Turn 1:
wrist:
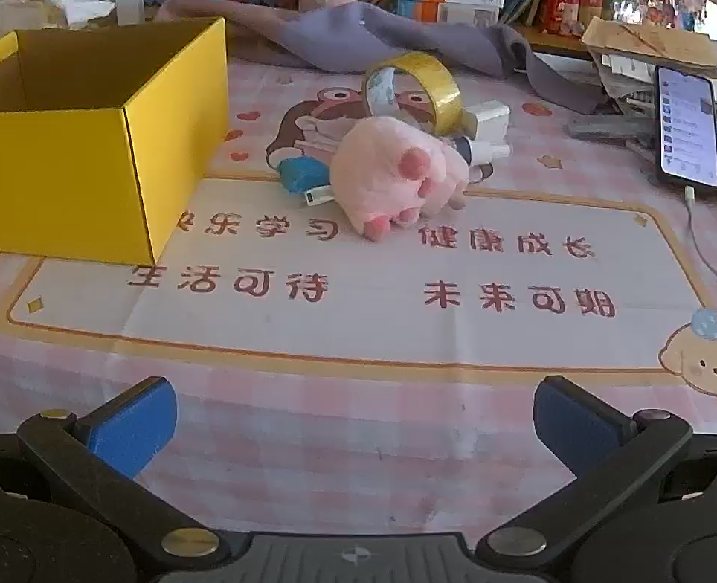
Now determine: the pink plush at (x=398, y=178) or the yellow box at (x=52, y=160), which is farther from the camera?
That's the pink plush.

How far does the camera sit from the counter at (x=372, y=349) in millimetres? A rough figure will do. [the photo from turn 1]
The counter at (x=372, y=349) sits about 323 mm away.

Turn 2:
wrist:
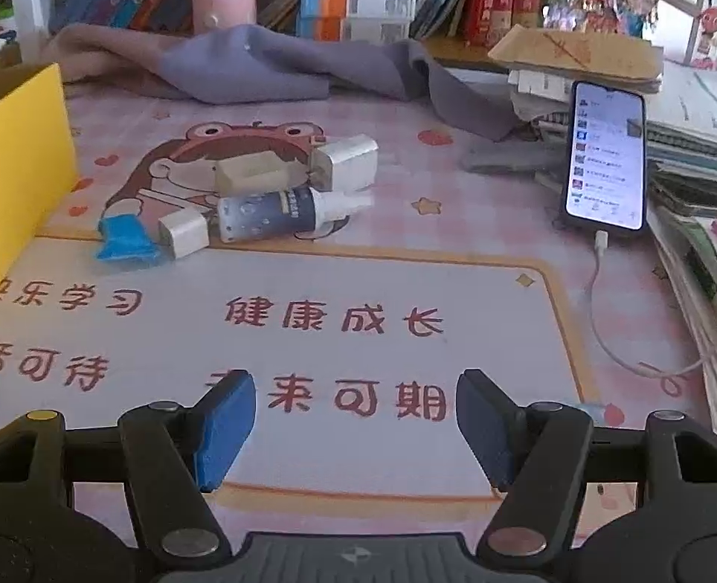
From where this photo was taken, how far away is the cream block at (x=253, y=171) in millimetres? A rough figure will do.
I'd say 429 mm.

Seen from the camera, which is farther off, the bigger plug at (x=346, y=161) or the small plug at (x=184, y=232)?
The bigger plug lies farther out.

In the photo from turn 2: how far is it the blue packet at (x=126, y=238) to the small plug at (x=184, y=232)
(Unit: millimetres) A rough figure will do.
About 42 mm, straight-line.

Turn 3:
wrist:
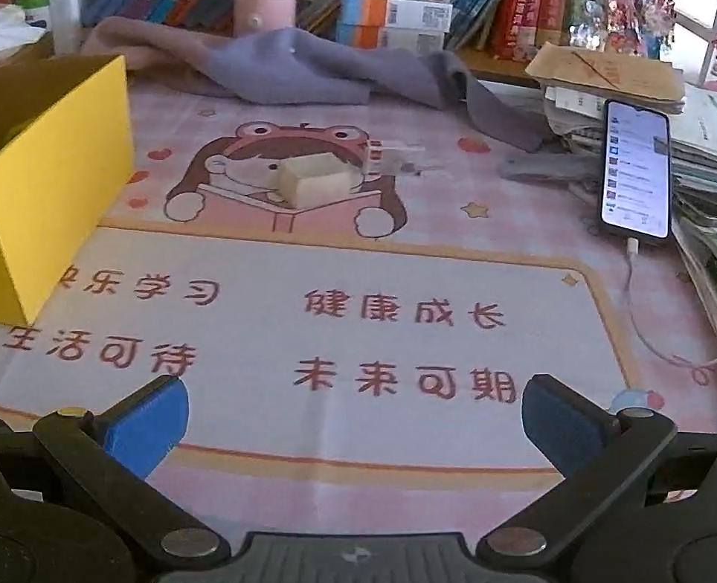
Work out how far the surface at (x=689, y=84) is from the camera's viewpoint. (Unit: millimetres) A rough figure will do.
Approximately 605 mm.

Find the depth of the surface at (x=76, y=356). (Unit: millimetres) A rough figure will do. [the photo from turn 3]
Roughly 315 mm from the viewpoint.

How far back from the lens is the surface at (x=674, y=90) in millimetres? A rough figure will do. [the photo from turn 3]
The depth is 510 mm.

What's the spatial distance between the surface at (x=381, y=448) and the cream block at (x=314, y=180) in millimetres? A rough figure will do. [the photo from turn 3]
Somewhere around 239 mm.

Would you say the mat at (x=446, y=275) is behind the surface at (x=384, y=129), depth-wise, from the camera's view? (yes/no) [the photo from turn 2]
no

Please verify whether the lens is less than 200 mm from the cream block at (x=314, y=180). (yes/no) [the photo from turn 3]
no

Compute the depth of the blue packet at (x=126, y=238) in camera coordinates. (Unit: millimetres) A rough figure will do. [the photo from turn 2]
Depth: 368 mm.

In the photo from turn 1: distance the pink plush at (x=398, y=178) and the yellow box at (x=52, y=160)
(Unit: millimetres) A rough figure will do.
The distance is about 227 mm.

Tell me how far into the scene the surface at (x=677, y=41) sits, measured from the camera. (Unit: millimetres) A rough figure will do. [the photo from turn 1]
It's 565 mm away.

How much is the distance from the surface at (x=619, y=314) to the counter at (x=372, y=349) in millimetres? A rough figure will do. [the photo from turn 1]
Just about 175 mm.

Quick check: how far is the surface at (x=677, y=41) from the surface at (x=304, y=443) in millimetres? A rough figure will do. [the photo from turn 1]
644 mm

